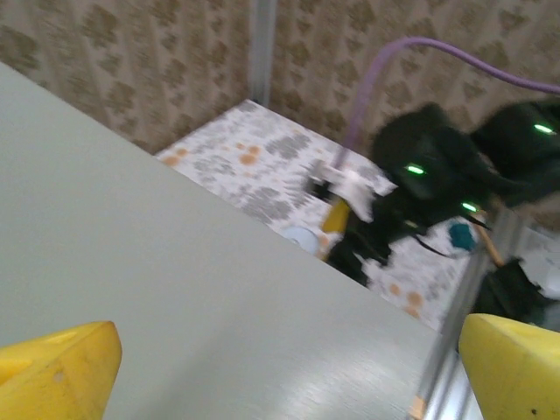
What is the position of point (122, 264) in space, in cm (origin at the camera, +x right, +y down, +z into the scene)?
(-10.5, 3.5, 22.1)

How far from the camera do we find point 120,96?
675 millimetres

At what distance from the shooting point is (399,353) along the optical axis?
0.655 feet

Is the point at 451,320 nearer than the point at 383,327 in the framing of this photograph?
No

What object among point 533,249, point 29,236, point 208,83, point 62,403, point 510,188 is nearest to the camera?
point 62,403

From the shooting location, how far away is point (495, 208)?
2.645 feet

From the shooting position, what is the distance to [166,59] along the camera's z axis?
722 millimetres

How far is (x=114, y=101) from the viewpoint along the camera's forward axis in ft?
2.195

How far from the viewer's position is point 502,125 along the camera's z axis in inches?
11.71

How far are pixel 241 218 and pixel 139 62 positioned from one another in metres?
0.571

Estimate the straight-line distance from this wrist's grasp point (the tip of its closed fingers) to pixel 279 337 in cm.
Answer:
11.4

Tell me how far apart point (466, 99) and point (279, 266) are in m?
0.672

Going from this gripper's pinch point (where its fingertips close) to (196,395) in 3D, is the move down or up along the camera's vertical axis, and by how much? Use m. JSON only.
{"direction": "down", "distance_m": 0.062}

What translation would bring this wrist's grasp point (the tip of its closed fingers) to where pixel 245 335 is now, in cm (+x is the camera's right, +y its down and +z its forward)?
(-2.4, 3.9, 10.5)

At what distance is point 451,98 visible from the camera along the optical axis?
2.381ft

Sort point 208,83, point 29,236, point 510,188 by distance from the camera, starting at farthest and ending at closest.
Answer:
1. point 208,83
2. point 510,188
3. point 29,236

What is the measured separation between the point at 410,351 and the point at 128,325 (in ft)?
0.547

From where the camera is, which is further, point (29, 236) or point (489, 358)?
point (29, 236)

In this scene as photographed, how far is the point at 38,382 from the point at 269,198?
27.32 inches

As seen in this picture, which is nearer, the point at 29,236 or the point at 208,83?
the point at 29,236

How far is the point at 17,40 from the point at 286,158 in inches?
21.49

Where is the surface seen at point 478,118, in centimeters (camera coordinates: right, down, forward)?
(41.4, -19.5, 71.7)

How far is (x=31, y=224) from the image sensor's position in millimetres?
235

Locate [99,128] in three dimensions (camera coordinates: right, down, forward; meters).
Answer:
(-0.168, -0.075, 0.310)

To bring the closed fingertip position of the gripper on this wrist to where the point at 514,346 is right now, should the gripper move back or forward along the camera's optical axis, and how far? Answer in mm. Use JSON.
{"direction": "back", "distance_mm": 20}

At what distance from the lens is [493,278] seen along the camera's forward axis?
549 mm

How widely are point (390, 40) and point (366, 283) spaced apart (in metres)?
0.598
